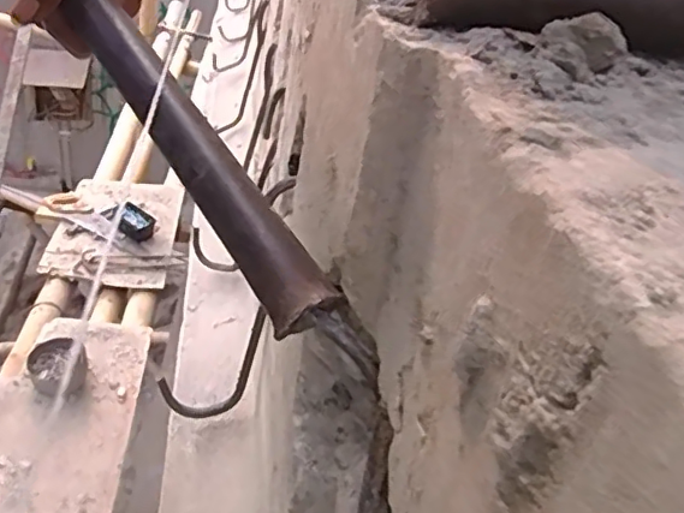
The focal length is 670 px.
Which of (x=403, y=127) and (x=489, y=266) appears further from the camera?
(x=403, y=127)

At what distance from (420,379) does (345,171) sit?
9.7 centimetres

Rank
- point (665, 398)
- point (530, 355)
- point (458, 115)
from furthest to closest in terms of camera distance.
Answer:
point (458, 115) → point (530, 355) → point (665, 398)

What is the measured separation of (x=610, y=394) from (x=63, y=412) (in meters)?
1.505

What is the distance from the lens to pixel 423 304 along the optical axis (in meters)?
0.227

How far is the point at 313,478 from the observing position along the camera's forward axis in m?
0.354

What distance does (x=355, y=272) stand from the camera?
0.283 m

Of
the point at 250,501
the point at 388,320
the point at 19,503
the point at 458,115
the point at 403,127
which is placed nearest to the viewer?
the point at 458,115

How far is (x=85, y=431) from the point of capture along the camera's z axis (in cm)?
141.6

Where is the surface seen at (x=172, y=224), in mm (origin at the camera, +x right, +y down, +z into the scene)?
(-538, -102, 2067)

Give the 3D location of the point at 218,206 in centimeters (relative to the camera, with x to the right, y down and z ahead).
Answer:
(-6.0, -2.4, 32.0)

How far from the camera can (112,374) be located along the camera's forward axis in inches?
61.70

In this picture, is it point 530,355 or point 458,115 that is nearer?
point 530,355

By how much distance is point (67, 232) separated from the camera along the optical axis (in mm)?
1911

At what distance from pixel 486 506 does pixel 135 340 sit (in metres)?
1.613

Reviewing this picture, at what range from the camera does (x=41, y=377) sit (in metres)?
1.453

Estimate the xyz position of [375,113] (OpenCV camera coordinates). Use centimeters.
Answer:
(1.1, -5.2, 24.7)

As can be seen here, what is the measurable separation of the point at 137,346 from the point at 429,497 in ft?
5.124

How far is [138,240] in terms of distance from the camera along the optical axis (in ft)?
6.418

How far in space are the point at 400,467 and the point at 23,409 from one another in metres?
1.387

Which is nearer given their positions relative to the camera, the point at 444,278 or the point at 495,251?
the point at 495,251

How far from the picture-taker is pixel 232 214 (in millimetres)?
317
